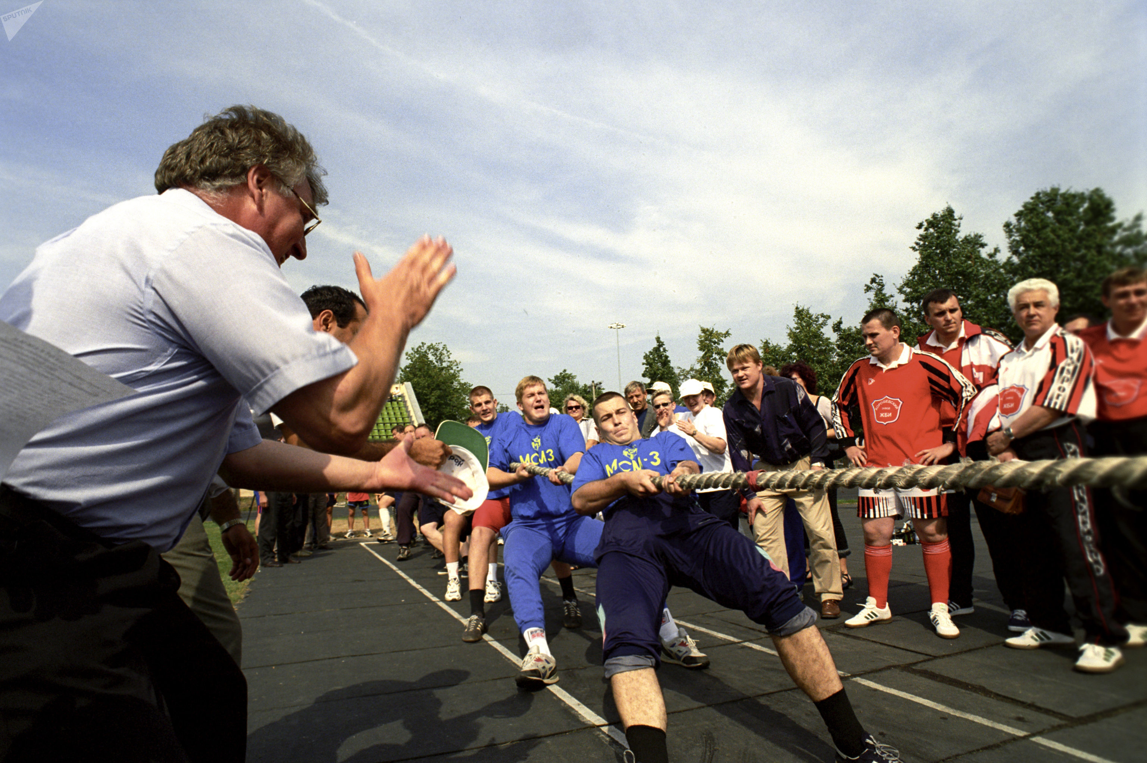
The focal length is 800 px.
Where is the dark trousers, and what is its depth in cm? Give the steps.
Location: (1065, 547)
Edges: (1046, 430), (1090, 641)
Size in pixels = sqrt((1090 - 1046)^2 + (641 - 430)^2) = 216 px
Real size ≈ 91.0 cm
Depth = focal length * real size / size in pixels = 800 * 91.0 / 216 = 337.0 cm
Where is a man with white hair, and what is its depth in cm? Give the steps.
Location: (1054, 512)
Edges: (1030, 281), (1082, 670)
Size in pixels = sqrt((1082 - 1030)^2 + (670 - 281)^2) = 392 px
Real size ≈ 165.2 cm
Depth = focal length * real size / size in pixels = 800 * 165.2 / 392 = 337.1 cm
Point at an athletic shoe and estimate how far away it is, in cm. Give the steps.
Location: (1038, 639)
Edges: (1004, 640), (1074, 638)
Size in pixels = sqrt((1074 - 1004)^2 + (640 - 638)^2) = 70 px
Real size ≈ 32.2 cm
Depth = focal length * real size / size in pixels = 800 * 32.2 / 70 = 368.0 cm
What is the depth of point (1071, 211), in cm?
329.8
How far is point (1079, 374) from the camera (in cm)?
320.1
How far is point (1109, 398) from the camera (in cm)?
311.6
